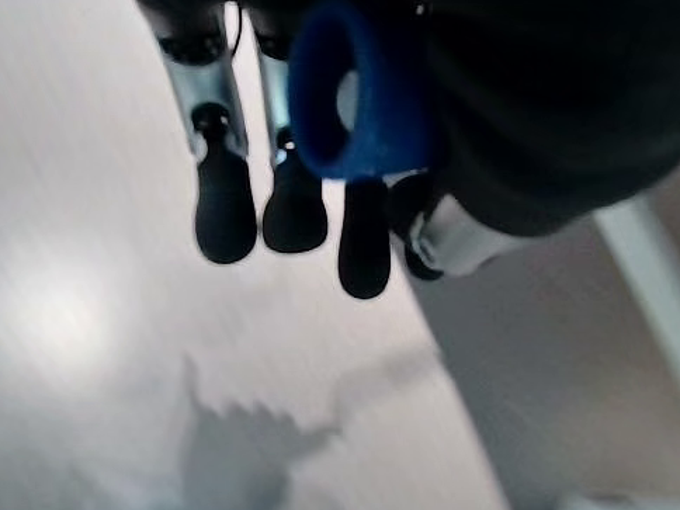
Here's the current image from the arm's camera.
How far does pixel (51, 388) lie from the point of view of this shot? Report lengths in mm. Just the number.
302
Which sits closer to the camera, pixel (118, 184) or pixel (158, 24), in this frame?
pixel (158, 24)
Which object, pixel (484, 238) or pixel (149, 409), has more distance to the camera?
pixel (149, 409)
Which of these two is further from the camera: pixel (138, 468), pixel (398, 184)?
pixel (138, 468)
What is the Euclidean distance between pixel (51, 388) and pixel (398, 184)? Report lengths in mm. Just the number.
304
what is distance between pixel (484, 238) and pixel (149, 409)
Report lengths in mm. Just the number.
309
